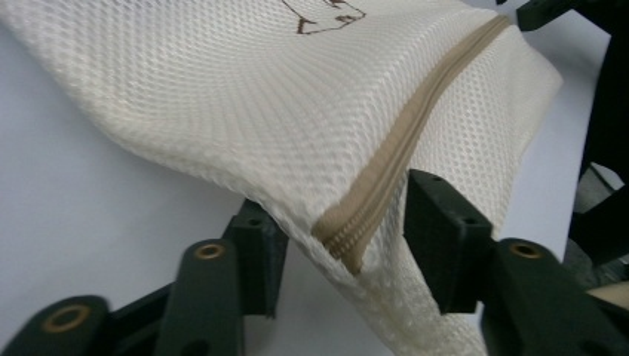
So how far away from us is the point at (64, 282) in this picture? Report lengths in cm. 10.1
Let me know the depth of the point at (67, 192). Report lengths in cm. 11.4
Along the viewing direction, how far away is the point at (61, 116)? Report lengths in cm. 11.1
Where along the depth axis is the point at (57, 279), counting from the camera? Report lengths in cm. 10.0
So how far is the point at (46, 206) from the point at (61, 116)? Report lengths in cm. 3.2
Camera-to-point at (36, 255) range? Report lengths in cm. 10.1
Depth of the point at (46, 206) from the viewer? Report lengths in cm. 10.9
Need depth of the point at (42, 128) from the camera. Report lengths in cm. 11.8
